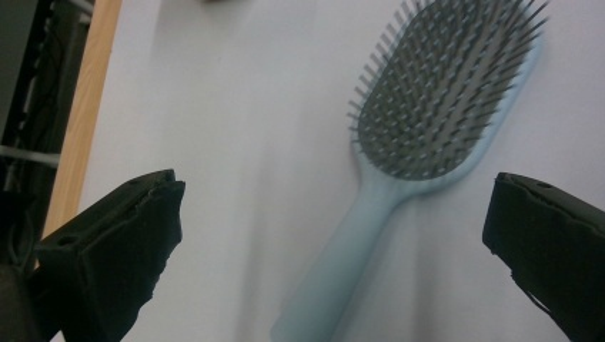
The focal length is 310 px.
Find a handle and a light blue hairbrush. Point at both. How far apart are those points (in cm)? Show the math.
Handle: pixel (310, 318), depth ≈ 16.4 cm
Light blue hairbrush: pixel (453, 60), depth ≈ 14.8 cm
Offset across the image ≈ 14.8 cm
Depth offset = 16.4 - 14.8 = 1.6 cm
Total distance = sqrt(offset across the image^2 + depth offset^2) = sqrt(14.8^2 + 1.6^2) = 14.9 cm
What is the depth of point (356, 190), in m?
0.192
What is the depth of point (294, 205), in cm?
20.9
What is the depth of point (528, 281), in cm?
7.6
